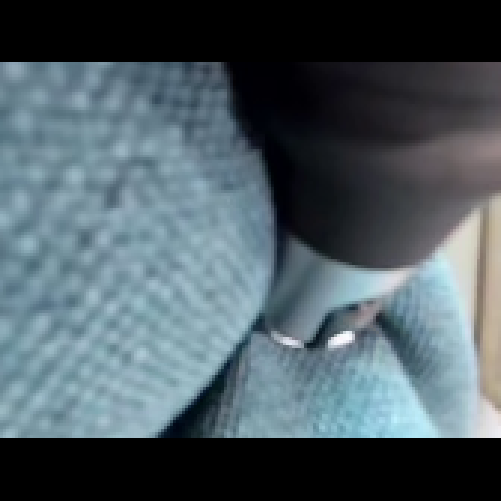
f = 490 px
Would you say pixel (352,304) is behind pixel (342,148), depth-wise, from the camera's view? yep
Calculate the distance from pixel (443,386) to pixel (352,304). 2.9 centimetres
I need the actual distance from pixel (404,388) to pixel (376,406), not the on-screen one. 0.8 centimetres
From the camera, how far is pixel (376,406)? 8.7 centimetres
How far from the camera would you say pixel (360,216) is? 6.8 centimetres
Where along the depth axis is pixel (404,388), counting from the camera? 9.2 centimetres
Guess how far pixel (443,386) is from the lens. 9.8 centimetres
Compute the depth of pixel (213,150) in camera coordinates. 6.2 centimetres
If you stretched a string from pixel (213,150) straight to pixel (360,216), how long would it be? 2.2 centimetres
